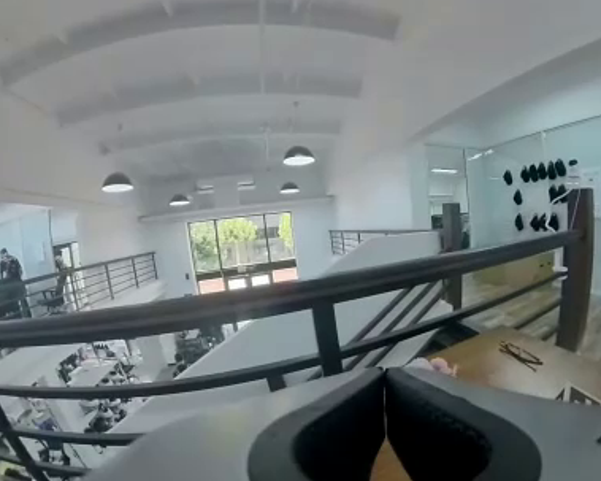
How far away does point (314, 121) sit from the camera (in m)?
5.316

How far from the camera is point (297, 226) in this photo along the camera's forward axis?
6.544m

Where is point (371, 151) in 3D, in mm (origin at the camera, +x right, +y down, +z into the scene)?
(1164, -1562, 3906)

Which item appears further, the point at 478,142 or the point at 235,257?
the point at 235,257

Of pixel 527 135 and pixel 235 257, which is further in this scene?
pixel 235 257

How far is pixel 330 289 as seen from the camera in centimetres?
62.8

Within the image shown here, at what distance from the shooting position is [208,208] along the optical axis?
6310 mm

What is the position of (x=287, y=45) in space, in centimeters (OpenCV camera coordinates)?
(-35.9, -278.4, 305.3)

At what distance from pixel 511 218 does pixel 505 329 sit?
12.089ft

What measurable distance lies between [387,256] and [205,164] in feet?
18.189

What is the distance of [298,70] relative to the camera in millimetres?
3674

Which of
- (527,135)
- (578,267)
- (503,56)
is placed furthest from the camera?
(527,135)

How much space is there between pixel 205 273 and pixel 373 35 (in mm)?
6327

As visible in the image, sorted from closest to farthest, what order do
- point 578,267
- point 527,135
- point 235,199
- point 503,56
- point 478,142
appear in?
1. point 578,267
2. point 503,56
3. point 527,135
4. point 478,142
5. point 235,199

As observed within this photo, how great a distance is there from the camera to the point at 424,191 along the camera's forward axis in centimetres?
326.7

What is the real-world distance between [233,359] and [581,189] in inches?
117.97

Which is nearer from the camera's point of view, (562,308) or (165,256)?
(562,308)

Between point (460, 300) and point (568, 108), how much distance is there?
9.635ft

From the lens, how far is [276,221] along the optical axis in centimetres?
661.1

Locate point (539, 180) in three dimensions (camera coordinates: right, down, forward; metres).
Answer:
(3.409, -0.985, 2.330)

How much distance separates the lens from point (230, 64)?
344.5cm

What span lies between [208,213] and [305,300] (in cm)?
628.4

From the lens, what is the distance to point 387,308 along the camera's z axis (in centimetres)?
218.3
